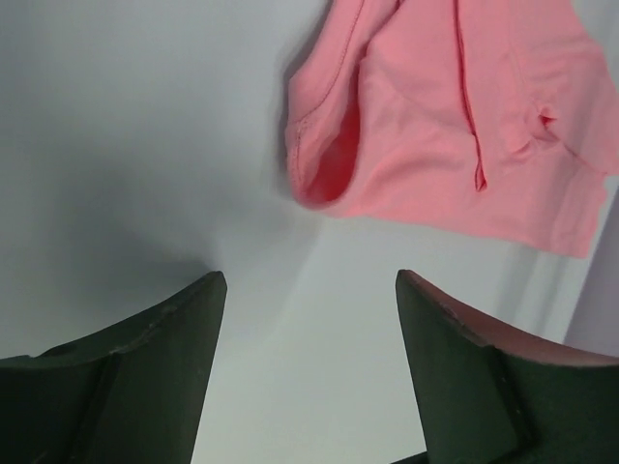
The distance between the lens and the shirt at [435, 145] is 8.8 inches.
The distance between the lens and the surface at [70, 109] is 4.2 inches.
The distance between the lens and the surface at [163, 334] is 3.5 inches.
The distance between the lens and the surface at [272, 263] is 6.8 inches.
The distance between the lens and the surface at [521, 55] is 10.8 inches.
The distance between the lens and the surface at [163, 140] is 5.0 inches.
